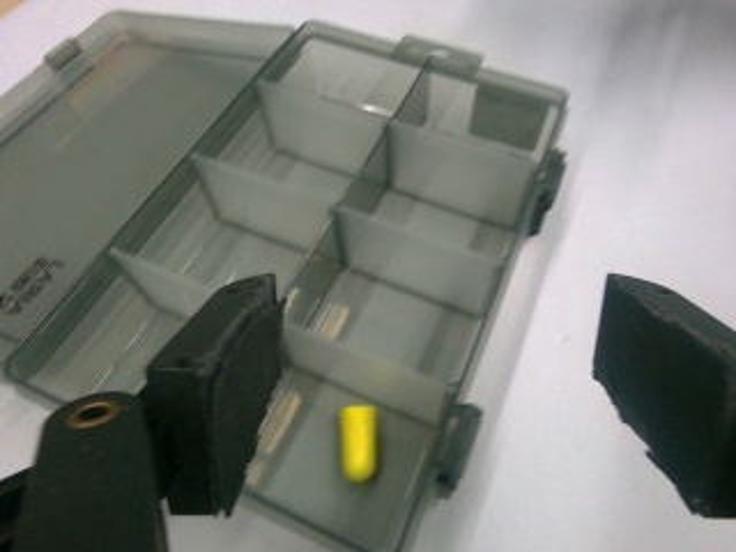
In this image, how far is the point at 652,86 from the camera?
275 millimetres

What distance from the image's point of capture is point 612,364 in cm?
9.3

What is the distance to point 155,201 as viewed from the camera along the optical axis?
0.19 m

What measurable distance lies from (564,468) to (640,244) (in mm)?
110

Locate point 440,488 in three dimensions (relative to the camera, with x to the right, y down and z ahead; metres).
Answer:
(0.022, 0.064, 0.148)

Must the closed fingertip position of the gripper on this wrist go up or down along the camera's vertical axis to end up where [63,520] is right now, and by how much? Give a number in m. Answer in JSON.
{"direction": "down", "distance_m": 0.016}

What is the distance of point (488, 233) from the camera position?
0.23m

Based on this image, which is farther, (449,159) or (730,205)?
(730,205)

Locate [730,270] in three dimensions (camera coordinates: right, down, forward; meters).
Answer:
(0.162, -0.003, 0.213)

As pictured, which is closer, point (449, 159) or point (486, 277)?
point (486, 277)

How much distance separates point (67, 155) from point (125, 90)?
0.05 metres

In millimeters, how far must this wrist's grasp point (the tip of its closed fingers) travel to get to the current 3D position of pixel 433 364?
87

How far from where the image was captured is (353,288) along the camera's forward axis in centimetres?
21.1

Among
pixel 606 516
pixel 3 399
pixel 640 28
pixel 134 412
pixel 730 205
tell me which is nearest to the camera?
pixel 134 412

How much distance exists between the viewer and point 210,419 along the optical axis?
0.224ft

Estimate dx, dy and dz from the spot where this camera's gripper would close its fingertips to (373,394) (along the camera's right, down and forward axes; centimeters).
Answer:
(-1.4, 3.5, 6.7)

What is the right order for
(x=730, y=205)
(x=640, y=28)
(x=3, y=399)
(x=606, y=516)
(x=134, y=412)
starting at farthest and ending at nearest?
(x=640, y=28) > (x=730, y=205) > (x=3, y=399) > (x=606, y=516) > (x=134, y=412)

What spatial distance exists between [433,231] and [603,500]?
126 mm

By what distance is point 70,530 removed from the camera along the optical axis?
0.05 metres

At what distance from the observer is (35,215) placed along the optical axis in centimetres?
23.6

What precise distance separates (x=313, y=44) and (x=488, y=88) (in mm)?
89

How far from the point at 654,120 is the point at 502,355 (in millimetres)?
167

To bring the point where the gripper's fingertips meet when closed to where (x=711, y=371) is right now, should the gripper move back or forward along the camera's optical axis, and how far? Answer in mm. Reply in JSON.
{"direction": "back", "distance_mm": 45}

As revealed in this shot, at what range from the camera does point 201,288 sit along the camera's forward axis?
168 millimetres

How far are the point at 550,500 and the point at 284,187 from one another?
0.15 m

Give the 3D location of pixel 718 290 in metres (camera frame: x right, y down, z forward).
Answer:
(0.153, 0.007, 0.208)

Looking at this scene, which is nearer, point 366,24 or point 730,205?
point 730,205
